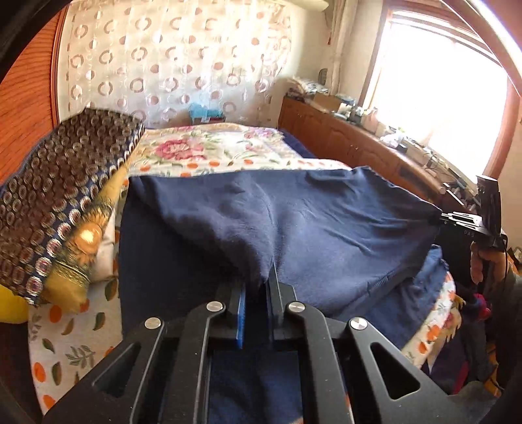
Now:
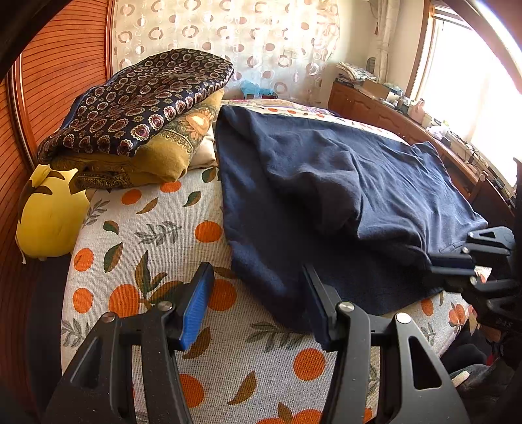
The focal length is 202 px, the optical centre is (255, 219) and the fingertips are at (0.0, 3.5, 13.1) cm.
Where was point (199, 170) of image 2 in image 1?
[102, 282]
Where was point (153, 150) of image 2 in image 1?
[52, 288]
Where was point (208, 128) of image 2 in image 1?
[100, 238]
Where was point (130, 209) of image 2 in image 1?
[56, 329]
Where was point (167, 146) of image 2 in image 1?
[62, 284]
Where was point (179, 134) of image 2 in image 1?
[69, 266]
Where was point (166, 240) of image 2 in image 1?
[87, 364]
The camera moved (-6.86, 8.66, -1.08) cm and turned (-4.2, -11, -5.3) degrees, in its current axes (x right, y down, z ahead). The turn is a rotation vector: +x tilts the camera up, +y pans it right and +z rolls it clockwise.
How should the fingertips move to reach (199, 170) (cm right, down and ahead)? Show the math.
In image 1: (102, 282)
Lens distortion: too large to triangulate
Estimated depth: about 19.2 cm
Right of the camera: about -5.6 cm
Down from the camera: about -4.9 cm
From the fingertips = (right, down, depth) - fingertips = (-5.6, -4.9, 19.2) - (0.0, 3.5, 13.1) = (-5.6, -8.4, 6.1) cm
Is that point where the fingertips would close? no
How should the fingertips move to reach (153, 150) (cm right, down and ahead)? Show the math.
In image 1: (52, 288)
Lens distortion: too large to triangulate
Estimated depth: about 13.2 cm
Right of the camera: about -7.7 cm
Down from the camera: about -5.2 cm
From the fingertips = (right, down, depth) - fingertips = (-7.7, -5.2, 13.2) - (0.0, 3.5, 13.1) = (-7.7, -8.7, 0.1) cm
Is that point where the fingertips would close? no
